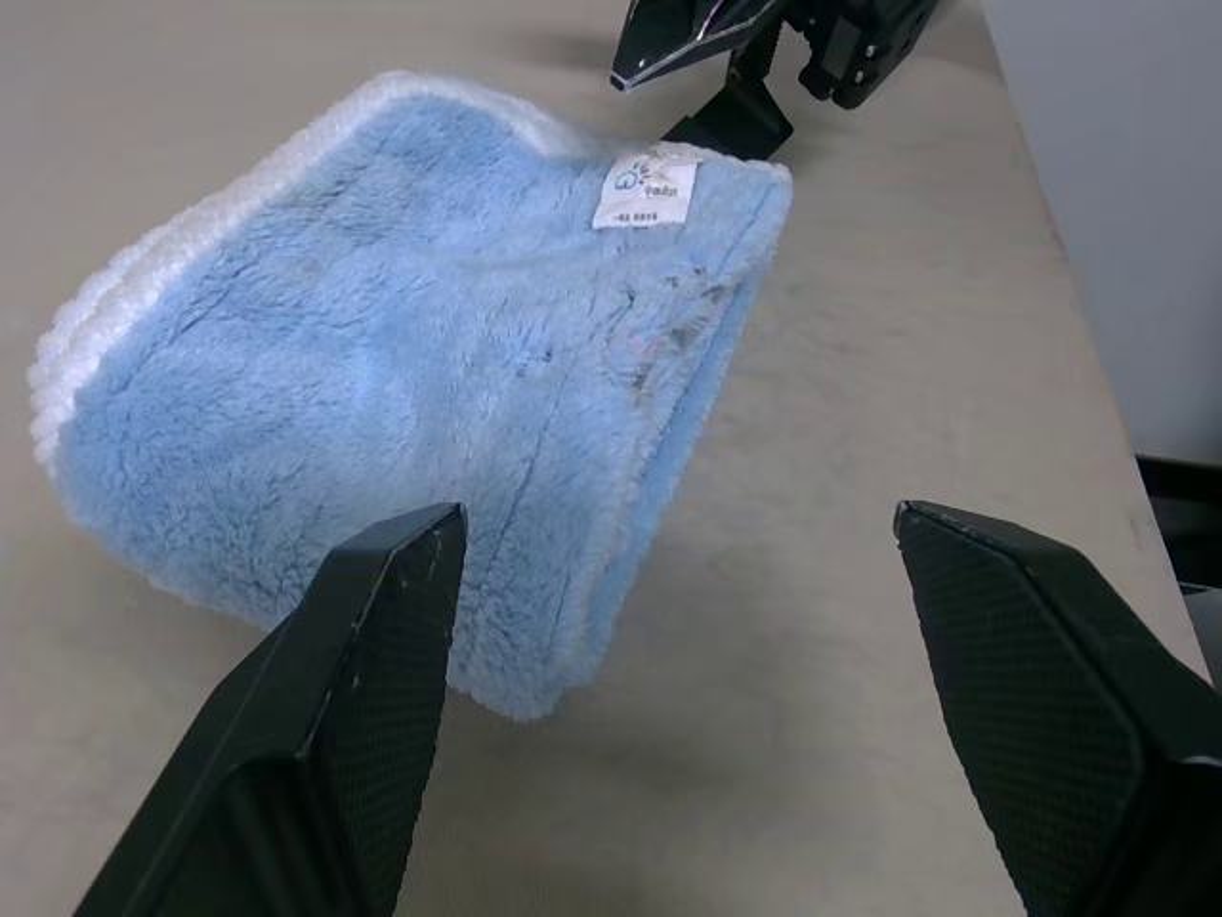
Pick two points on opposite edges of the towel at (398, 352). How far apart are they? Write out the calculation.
Real size ≈ 12.1 cm
Edges: (120, 253), (687, 456)
Size in the image = √((687 − 120)² + (456 − 253)²) = 602 px
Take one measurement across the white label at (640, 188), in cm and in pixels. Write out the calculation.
Real size ≈ 2.3 cm
Edges: (604, 190), (692, 187)
Size in the image = √((692 − 604)² + (190 − 187)²) = 88 px
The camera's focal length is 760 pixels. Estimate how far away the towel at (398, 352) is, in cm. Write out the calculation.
Distance = focal length × real size / size in the image = 760 × 12.1 / 602 = 15.3 cm
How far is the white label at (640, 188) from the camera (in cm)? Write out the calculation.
Distance = focal length × real size / size in the image = 760 × 2.3 / 88 = 19.9 cm
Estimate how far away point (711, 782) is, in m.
0.127
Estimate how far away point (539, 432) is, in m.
0.130
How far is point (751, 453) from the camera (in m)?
0.178
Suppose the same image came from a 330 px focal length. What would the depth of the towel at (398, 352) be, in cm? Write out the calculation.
Distance = focal length × real size / size in the image = 330 × 12.1 / 602 = 6.6 cm
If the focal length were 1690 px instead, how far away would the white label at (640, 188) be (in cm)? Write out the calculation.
Distance = focal length × real size / size in the image = 1690 × 2.3 / 88 = 44.2 cm
